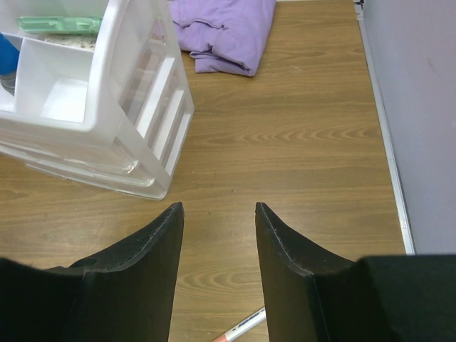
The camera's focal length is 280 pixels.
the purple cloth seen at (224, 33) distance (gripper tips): 41 cm.
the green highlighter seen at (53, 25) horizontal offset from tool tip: 15 cm to the left.
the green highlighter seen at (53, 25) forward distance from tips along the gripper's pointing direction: 17 cm.
